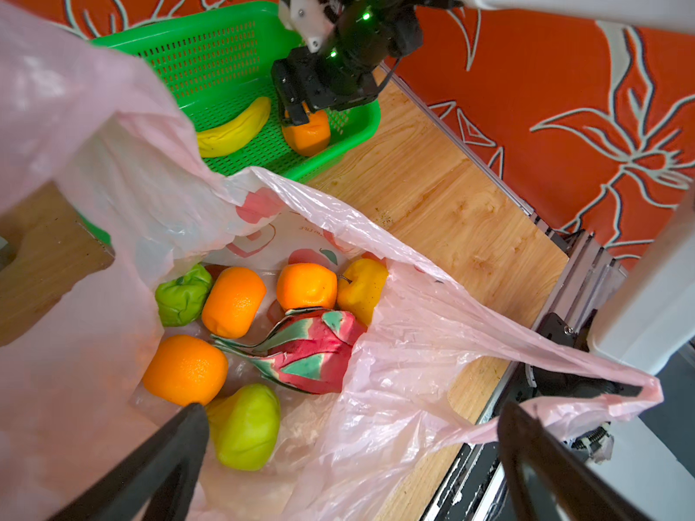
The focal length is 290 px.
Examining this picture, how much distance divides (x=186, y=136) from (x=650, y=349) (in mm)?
390

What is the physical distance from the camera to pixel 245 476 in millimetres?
313

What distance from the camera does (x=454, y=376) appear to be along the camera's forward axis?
0.871 ft

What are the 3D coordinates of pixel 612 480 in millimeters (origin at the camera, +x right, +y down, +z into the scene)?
(373, 290, 418)

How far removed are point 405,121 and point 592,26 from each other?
0.948 feet

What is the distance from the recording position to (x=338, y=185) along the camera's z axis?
1.541ft

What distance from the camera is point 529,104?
1.692 feet

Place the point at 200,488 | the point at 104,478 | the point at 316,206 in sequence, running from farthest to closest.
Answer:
the point at 200,488 > the point at 316,206 > the point at 104,478

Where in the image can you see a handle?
(594, 379)

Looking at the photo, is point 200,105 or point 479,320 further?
point 200,105

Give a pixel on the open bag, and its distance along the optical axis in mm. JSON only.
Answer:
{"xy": [401, 315], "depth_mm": 284}

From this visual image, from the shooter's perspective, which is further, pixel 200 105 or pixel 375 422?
pixel 200 105

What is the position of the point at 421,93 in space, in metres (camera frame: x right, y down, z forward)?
(0.164, -0.346, 0.637)

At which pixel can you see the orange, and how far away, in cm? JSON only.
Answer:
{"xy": [310, 134], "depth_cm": 42.0}

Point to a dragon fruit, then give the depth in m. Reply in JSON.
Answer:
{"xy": [310, 356], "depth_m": 0.298}

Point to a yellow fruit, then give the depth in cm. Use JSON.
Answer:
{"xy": [362, 288], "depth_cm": 34.7}

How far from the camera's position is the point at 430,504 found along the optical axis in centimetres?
35.3

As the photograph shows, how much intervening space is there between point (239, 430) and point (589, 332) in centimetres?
37.0

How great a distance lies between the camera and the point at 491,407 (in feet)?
1.342

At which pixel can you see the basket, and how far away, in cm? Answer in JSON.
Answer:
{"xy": [215, 49], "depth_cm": 42.0}

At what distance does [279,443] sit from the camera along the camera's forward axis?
1.080 feet

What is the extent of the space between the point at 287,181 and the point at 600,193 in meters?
0.603

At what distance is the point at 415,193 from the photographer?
0.506 m
